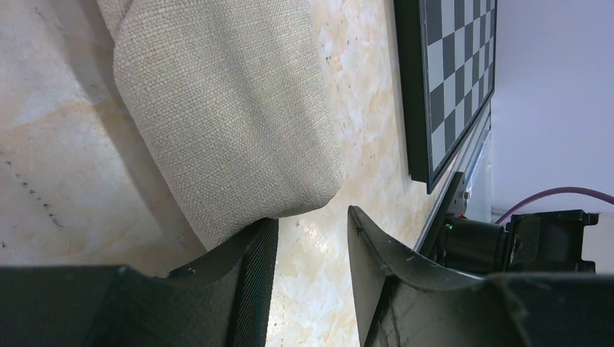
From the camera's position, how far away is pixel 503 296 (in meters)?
0.032

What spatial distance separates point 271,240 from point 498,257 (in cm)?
29.2

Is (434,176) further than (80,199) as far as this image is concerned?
Yes

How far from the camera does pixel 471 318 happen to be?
0.126 feet

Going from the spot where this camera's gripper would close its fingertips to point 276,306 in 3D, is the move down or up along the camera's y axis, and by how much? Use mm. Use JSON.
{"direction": "down", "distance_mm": 51}

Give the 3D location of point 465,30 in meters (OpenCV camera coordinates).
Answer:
(0.154, -0.143, 0.311)

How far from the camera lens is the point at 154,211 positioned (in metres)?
0.108

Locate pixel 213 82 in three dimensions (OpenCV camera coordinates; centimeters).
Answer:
(-3.1, -2.9, 9.8)

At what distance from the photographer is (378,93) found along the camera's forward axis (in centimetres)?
22.5

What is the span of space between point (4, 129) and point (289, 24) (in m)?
0.089

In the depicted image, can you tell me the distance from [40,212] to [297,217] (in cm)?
10.9

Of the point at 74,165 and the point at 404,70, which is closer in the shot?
the point at 74,165

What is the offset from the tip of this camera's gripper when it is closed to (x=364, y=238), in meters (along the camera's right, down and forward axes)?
(0.017, 0.002, -0.049)

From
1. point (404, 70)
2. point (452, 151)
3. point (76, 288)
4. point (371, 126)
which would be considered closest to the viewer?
point (76, 288)

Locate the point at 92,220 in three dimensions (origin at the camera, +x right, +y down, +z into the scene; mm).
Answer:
(-66, 14, 93)

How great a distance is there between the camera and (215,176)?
0.349 ft

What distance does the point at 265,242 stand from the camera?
110mm

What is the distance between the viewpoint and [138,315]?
0.037 meters

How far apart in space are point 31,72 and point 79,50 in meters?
0.013

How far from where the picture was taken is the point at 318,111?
0.126 metres

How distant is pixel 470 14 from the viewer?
0.318 m

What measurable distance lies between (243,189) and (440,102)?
0.223 metres

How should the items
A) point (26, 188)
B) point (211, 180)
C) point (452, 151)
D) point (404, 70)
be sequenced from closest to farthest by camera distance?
1. point (26, 188)
2. point (211, 180)
3. point (404, 70)
4. point (452, 151)

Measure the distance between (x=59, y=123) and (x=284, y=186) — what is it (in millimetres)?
71

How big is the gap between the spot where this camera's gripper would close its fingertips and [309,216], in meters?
0.029

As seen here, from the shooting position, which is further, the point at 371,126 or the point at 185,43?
the point at 371,126

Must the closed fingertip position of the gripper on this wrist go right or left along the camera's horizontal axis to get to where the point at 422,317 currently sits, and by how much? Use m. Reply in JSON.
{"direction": "right", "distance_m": 0.019}
